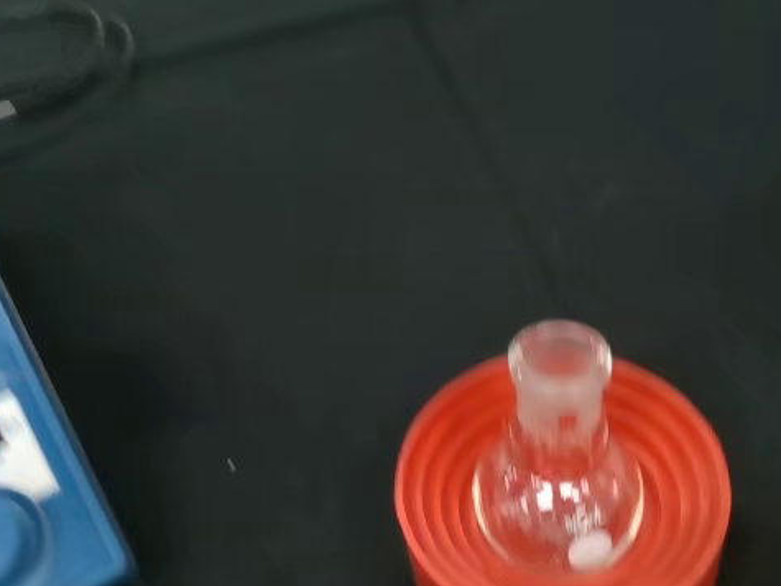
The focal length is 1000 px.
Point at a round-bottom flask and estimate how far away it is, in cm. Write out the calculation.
Location: (558, 458)
Edges: (556, 321), (556, 568)
Apparent size = 568 - 321 = 247 px
Actual size ≈ 7.1 cm
Distance = focal length * actual size / apparent size = 1000 * 7.1 / 247 = 28.7 cm
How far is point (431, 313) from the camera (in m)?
0.408
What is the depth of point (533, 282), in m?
0.414
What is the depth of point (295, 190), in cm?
47.4
